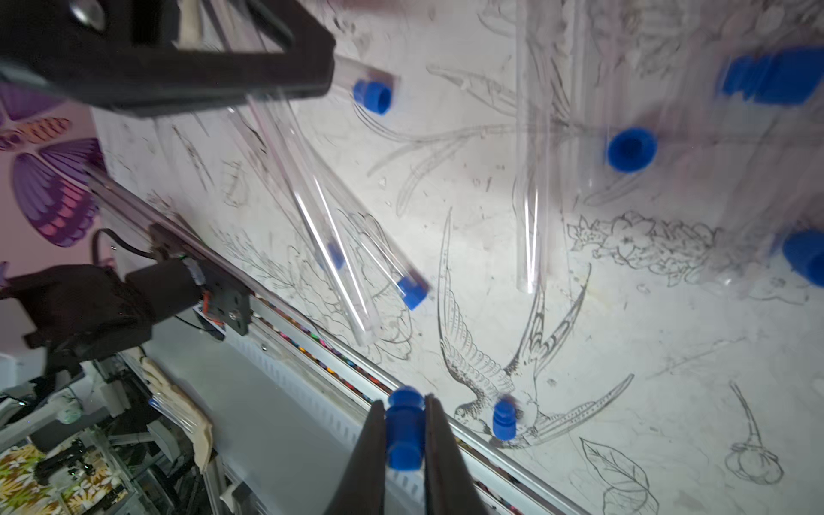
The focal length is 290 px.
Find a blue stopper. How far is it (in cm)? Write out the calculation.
Location: (633, 147)
Edges: (617, 135), (647, 165)
Size in the image = sqrt((647 - 617)**2 + (165 - 135)**2) = 42 px
Actual size ~ 1.5 cm
Distance from the camera = focal length * actual size / size in the image = 290 * 1.5 / 42 = 10.4 cm
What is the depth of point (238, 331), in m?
0.361
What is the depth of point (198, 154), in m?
0.297
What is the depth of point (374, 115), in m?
0.182
